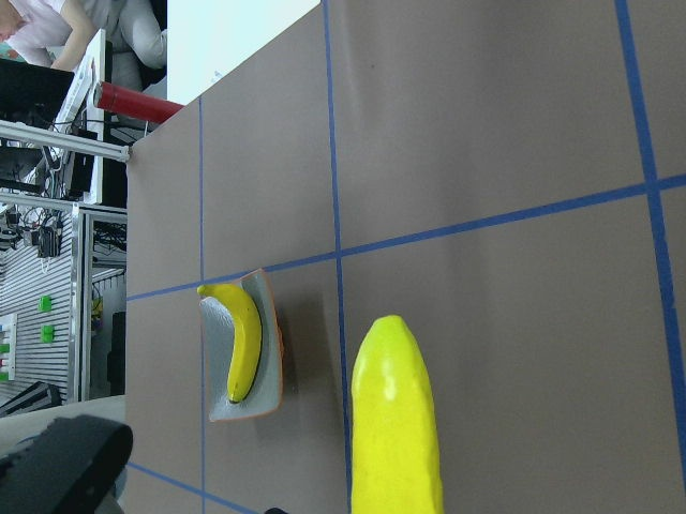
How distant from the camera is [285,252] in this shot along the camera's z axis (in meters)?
0.810

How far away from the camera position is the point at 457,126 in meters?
0.584

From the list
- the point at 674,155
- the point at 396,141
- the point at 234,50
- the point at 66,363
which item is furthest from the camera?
the point at 66,363

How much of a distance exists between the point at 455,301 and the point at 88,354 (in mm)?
1584

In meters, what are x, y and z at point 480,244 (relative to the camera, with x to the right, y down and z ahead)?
(0.154, -0.012, 0.553)

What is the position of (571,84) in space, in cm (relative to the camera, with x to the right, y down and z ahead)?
(22.6, -17.0, 48.9)

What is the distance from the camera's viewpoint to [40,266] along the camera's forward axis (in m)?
2.039

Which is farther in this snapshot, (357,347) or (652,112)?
(357,347)

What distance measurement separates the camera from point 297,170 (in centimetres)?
80.2

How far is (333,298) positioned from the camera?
2.365 feet

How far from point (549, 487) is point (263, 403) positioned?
16.08 inches

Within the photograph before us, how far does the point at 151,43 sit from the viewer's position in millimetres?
2145

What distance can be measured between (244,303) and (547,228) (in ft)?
1.497

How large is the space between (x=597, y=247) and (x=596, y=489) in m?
0.222

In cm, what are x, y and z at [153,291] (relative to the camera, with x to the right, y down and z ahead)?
(-45.1, 8.7, 117.6)

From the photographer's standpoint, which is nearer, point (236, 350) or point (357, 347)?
point (357, 347)

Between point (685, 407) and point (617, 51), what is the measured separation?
0.321m

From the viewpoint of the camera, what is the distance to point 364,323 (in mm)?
673

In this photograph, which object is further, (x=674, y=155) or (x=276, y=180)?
(x=276, y=180)

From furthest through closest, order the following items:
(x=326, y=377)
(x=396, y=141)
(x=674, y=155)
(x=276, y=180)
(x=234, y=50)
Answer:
(x=234, y=50), (x=276, y=180), (x=326, y=377), (x=396, y=141), (x=674, y=155)

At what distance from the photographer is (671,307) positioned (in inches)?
16.41

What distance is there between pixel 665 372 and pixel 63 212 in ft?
6.532

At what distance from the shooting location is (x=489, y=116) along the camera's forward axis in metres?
0.554
